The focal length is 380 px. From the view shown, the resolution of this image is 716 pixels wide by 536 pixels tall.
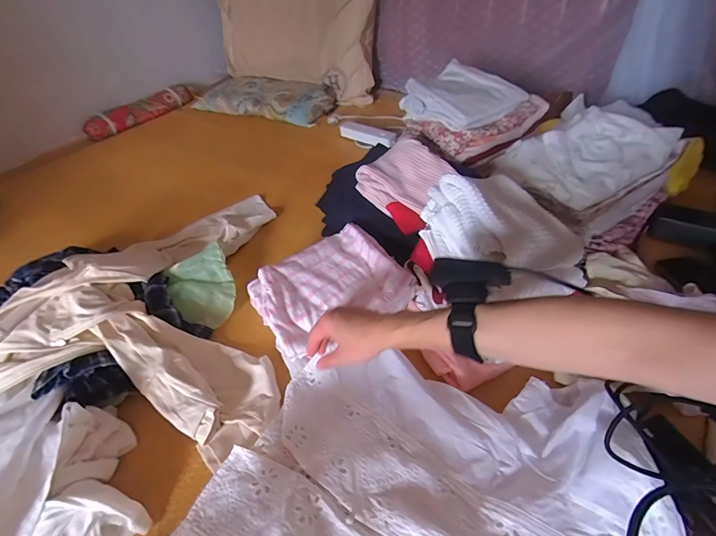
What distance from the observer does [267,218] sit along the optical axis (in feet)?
2.79

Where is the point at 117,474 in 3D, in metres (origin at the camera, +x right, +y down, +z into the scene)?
(-0.305, 0.262, 0.478)

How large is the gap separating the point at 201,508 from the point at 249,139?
3.136ft

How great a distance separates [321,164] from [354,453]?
79.0 centimetres

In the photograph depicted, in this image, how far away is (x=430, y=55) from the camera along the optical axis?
3.748 feet

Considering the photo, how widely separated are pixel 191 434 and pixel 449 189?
0.46 metres

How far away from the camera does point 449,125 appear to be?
0.74m

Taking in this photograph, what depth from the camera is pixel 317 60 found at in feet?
4.33

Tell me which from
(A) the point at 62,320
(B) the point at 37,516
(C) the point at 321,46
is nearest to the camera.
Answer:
(B) the point at 37,516

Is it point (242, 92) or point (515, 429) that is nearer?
point (515, 429)

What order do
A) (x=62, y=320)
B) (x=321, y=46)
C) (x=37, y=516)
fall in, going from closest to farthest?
(x=37, y=516) → (x=62, y=320) → (x=321, y=46)

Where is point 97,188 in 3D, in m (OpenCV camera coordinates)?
(-0.733, -0.223, 1.060)

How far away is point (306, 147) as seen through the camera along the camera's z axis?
111.0 centimetres

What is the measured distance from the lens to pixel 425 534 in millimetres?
383

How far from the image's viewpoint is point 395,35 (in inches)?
48.50

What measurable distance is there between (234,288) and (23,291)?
31.8 cm

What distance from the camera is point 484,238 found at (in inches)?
17.75

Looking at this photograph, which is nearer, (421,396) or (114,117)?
(421,396)

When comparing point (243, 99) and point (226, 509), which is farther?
point (243, 99)

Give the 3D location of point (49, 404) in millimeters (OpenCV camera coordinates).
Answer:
(-405, 179, 494)

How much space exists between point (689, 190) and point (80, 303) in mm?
1139

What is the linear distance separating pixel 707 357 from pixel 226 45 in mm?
1764

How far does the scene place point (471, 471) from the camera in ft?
1.43
